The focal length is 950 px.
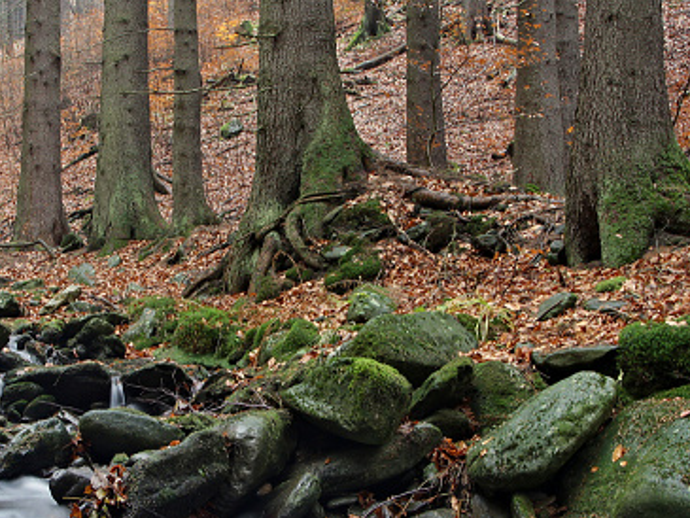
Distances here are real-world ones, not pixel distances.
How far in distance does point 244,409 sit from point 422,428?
4.30 ft

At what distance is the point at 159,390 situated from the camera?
7.75 m

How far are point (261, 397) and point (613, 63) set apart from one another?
4.31 metres

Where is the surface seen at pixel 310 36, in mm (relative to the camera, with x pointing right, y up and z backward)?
(-370, 2249, -9834)

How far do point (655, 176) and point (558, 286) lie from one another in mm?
1268

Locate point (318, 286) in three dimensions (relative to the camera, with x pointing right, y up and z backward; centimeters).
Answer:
(-27, -27, -917)

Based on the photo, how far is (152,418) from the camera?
21.3 ft

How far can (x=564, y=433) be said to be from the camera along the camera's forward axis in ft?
18.9

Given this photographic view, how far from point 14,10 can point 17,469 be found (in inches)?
1519

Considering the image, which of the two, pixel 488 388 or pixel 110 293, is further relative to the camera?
pixel 110 293

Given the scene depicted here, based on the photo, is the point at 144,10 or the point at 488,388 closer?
the point at 488,388

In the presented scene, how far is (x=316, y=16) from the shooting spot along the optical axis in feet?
32.4

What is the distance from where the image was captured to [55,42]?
14.2 meters

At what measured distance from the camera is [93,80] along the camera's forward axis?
25.3 metres

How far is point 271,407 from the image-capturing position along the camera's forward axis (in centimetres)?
663

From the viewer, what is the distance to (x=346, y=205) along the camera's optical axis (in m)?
9.75

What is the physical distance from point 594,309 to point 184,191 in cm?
742

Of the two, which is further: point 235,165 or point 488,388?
point 235,165

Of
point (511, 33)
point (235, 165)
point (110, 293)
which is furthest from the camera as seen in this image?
point (511, 33)

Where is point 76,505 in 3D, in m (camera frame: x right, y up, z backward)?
(-1.73, -1.60, -5.91)

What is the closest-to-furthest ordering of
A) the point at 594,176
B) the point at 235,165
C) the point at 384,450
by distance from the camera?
the point at 384,450 → the point at 594,176 → the point at 235,165

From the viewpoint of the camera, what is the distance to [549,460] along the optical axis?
5.70m

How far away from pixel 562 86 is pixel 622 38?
564 centimetres
